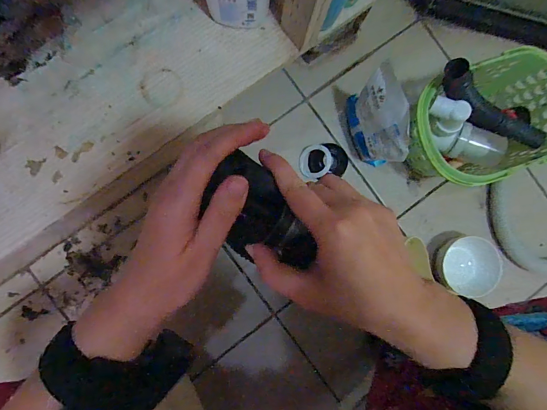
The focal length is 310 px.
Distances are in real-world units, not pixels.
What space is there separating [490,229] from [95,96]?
76.5 cm

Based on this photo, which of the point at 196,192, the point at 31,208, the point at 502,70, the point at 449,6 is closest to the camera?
the point at 196,192

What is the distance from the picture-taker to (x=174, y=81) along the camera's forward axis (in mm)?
478

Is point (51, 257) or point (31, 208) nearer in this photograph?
point (31, 208)

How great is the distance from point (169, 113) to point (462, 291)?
63.7 centimetres

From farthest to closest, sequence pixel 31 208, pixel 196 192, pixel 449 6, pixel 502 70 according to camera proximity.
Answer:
1. pixel 449 6
2. pixel 502 70
3. pixel 31 208
4. pixel 196 192

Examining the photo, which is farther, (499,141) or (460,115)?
(499,141)

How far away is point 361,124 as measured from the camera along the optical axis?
54.2 centimetres

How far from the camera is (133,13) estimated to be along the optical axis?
48.1cm

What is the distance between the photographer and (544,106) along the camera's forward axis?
1.882 feet

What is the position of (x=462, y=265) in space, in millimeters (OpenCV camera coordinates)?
(374, 120, 611)

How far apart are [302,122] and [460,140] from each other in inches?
11.28

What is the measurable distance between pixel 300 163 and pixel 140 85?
0.309 m

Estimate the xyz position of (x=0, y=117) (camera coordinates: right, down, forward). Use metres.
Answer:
(-0.398, -0.127, 0.449)

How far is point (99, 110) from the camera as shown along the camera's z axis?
46.0 centimetres

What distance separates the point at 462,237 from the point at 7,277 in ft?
2.773

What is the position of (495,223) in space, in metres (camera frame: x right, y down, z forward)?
(0.457, 0.038, 0.633)

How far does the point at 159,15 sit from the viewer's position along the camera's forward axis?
48.5cm

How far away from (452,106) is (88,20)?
1.888 ft

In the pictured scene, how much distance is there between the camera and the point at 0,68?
45.9cm

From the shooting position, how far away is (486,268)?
590mm

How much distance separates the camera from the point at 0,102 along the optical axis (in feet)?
1.481
